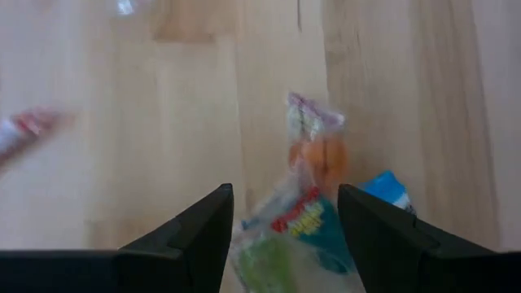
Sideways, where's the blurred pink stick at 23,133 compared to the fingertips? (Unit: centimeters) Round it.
Left: 14 cm.
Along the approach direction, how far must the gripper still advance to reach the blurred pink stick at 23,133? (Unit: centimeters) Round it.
Roughly 4 cm.
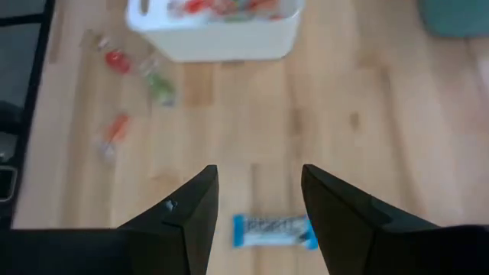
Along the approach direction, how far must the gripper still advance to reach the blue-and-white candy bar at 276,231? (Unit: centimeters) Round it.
Roughly 12 cm.
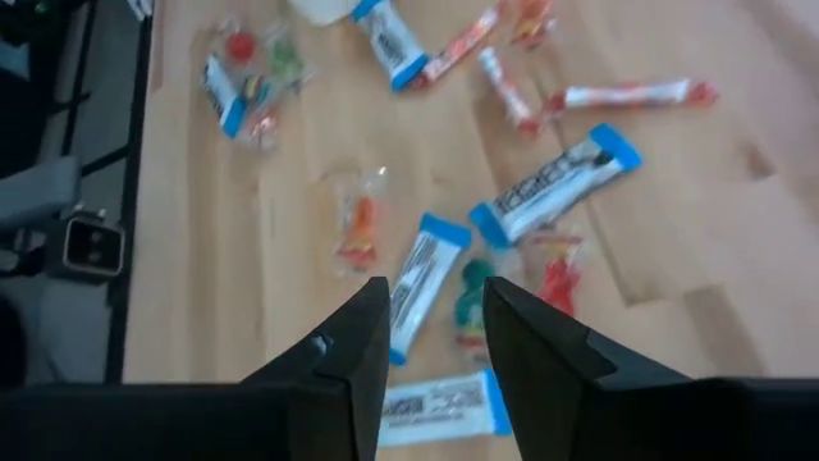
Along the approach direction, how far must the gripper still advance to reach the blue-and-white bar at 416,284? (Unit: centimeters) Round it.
Roughly 12 cm.
